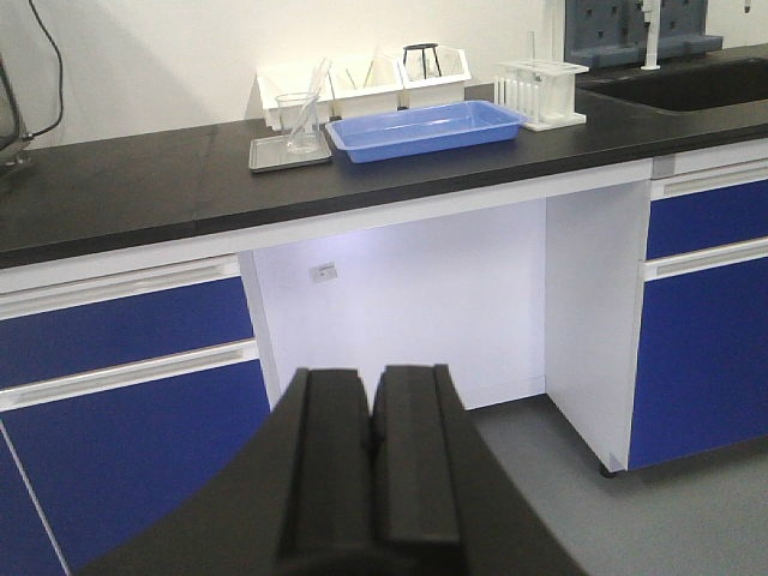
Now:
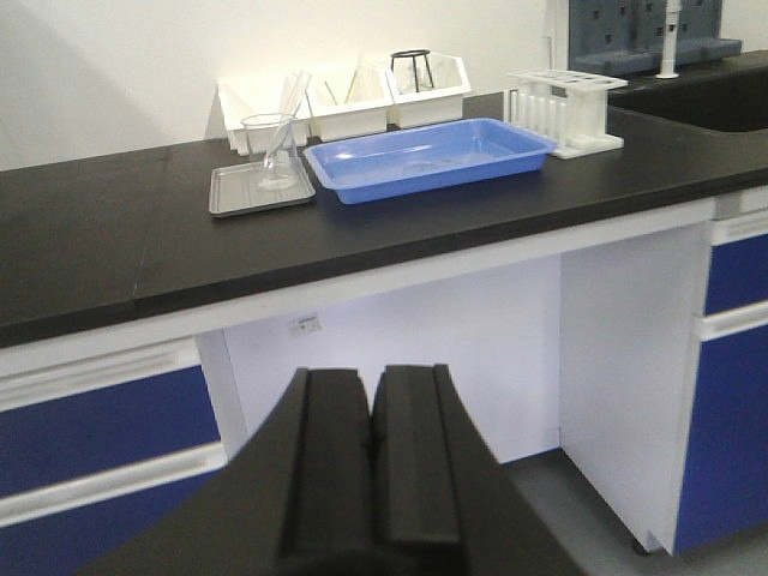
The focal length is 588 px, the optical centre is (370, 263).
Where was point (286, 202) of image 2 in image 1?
[308, 161]
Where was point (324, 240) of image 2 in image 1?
[336, 185]
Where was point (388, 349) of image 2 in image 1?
[394, 297]
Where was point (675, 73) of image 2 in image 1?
[657, 65]
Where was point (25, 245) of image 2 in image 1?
[108, 190]
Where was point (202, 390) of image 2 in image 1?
[241, 296]
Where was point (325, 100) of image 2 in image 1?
[346, 84]
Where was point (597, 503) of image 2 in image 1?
[574, 439]
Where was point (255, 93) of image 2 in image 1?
[288, 79]
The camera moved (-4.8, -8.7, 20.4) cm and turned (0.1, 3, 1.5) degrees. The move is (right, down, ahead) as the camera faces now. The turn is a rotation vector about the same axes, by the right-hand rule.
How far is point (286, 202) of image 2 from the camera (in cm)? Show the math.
Match in image 1: (308, 161)
Lens distortion: small
With the camera's turn undone = (308, 161) rotated by (-0.1, -3, -1.5) degrees = (274, 163)
Shift in y = 163 − 202 = -39 px
Pixels from centre = 163 − 263 = -100 px
Depth = (focal length × move down − pixels from centre × move ahead) ÷ shift = (588 × (-8.7) − (-100) × 20.4) ÷ (-39) = (-5115.6 − (-2040)) ÷ (-39) = -3075.6 ÷ (-39) = 78.9 cm
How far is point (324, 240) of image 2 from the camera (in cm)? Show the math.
Match in image 1: (336, 185)
Lens distortion: small
With the camera's turn undone = (336, 185) rotated by (-0.1, -3, -1.5) degrees = (303, 187)
Shift in y = 187 − 240 = -53 px
Pixels from centre = 187 − 263 = -76 px
Depth = (focal length × move down − pixels from centre × move ahead) ÷ shift = (588 × (-8.7) − (-76) × 20.4) ÷ (-53) = (-5115.6 − (-1550.4)) ÷ (-53) = -3565.2 ÷ (-53) = 67.3 cm
